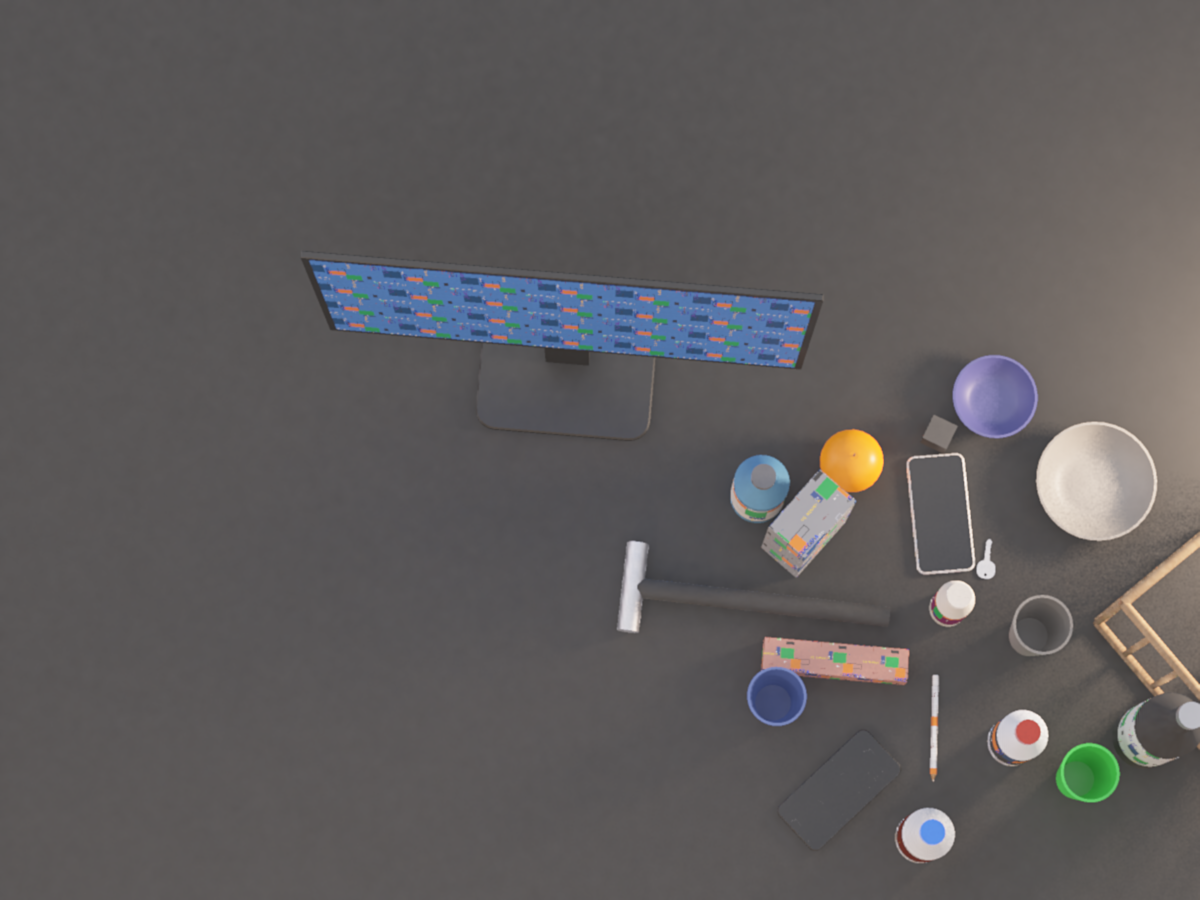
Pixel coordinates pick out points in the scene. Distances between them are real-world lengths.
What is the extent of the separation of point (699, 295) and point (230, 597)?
788mm

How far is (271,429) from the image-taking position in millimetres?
3634

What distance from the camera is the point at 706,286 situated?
3164mm

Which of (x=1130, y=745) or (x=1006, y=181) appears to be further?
(x=1006, y=181)

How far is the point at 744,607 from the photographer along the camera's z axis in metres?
3.572

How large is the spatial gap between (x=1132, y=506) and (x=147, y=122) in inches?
52.86

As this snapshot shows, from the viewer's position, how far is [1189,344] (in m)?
3.653

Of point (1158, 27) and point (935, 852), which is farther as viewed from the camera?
point (1158, 27)

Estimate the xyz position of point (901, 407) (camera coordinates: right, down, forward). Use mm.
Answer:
(380, -54, 3639)

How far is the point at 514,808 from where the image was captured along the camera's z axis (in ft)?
11.637

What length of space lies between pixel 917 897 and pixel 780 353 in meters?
0.690

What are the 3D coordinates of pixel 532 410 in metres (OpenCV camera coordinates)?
(-0.085, -0.050, 3.628)

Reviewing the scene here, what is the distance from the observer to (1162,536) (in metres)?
3.608

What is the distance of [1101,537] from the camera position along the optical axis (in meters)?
3.571

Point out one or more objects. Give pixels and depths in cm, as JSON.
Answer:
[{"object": "cup", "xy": [776, 696], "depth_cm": 356.8}]

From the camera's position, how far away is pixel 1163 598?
359.4cm

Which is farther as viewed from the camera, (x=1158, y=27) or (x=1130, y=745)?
(x=1158, y=27)

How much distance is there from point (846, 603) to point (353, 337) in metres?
0.706
